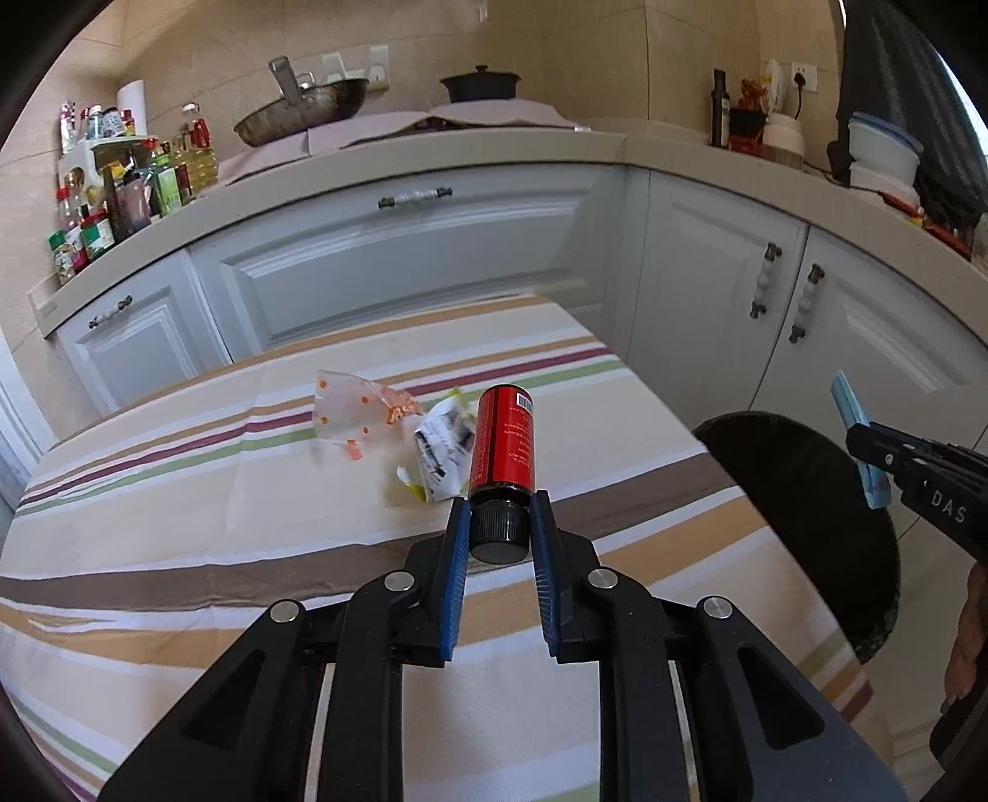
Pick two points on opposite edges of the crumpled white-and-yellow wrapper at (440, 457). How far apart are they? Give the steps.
Real span: about 5.8 cm
Edge pixels: (422, 500), (465, 401)
Span in the image = sqrt((465 - 422)^2 + (500 - 401)^2) = 108 px
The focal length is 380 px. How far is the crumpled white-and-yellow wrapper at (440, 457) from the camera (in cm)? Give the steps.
Distance = focal length * real span / span in the image = 380 * 5.8 / 108 = 20.4 cm
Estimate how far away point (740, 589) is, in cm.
13.9
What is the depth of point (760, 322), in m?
0.457
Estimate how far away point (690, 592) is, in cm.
14.4
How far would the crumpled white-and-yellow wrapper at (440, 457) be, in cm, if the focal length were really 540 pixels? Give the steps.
Distance = focal length * real span / span in the image = 540 * 5.8 / 108 = 29.0 cm
